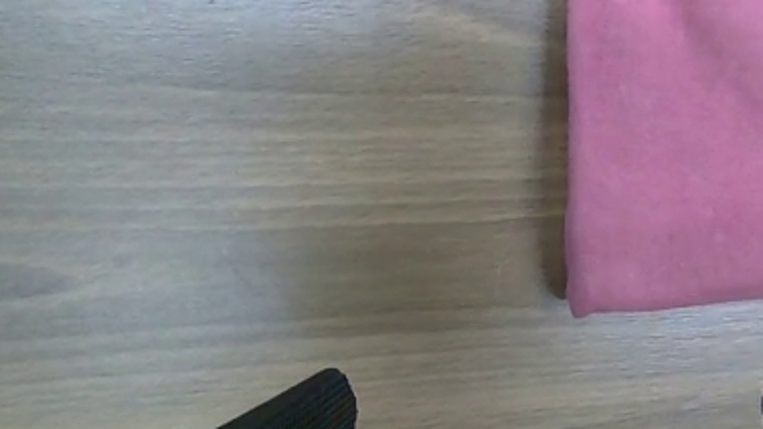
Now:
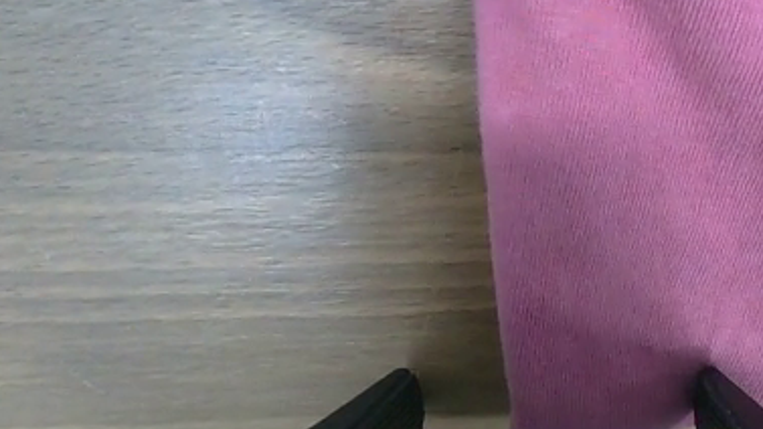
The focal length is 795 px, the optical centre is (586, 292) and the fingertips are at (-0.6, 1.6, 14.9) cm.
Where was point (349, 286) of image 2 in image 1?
[457, 198]
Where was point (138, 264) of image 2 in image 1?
[307, 180]
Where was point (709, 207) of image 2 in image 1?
[706, 127]
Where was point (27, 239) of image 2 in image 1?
[229, 160]
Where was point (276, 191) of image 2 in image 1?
[414, 123]
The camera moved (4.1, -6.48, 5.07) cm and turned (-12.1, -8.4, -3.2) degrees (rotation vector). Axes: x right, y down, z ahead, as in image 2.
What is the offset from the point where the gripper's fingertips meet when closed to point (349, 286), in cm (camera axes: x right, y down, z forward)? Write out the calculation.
In image 1: (457, 198)
Lens distortion: small
Without the rotation = (457, 198) rotated by (12.1, 8.4, 3.2) degrees = (582, 19)
Disparity in y = 19 - 286 = -267 px
Pixels from centre = 19 - 292 = -273 px
Depth = (focal length * move down - pixels from centre * move ahead) / disparity = (795 * (-6.48) - (-273) * 5.07) / (-267) = (-5151.6 - (-1384.11)) / (-267) = -3767.49 / (-267) = 14.1 cm
Right of the camera = (x - centre x) * depth / focal length = (349 - 586) * 14.1 / 795 = -4.2 cm
Down from the camera = (y - centre y) * depth / focal length = (286 - 292) * 14.1 / 795 = -0.1 cm
Offset = (right, down, depth) - fingertips = (-4.2, -0.1, 14.1) - (-0.6, 1.6, 14.9) = (-3.6, -1.7, -0.8) cm
Would closing now pinch that exact spot? maybe
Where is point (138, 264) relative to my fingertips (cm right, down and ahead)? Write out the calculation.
In image 1: (307, 180)
Lens distortion: small
Without the rotation = (307, 180) rotated by (12.1, 8.4, 3.2) degrees = (433, -4)
Disparity in x = 433 - 138 = 295 px
Pixels from centre = 433 - 586 = -153 px
Depth = (focal length * move right - pixels from centre * move ahead) / disparity = (795 * 4.1 - (-153) * 5.07) / 295 = (3259.5 - (-775.71)) / 295 = 4035.21 / 295 = 13.7 cm
Right of the camera = (x - centre x) * depth / focal length = (138 - 586) * 13.7 / 795 = -7.7 cm
Down from the camera = (y - centre y) * depth / focal length = (264 - 292) * 13.7 / 795 = -0.5 cm
Offset = (right, down, depth) - fingertips = (-7.7, -0.5, 13.7) - (-0.6, 1.6, 14.9) = (-7.1, -2.1, -1.2) cm
Would closing now pinch that exact spot? no
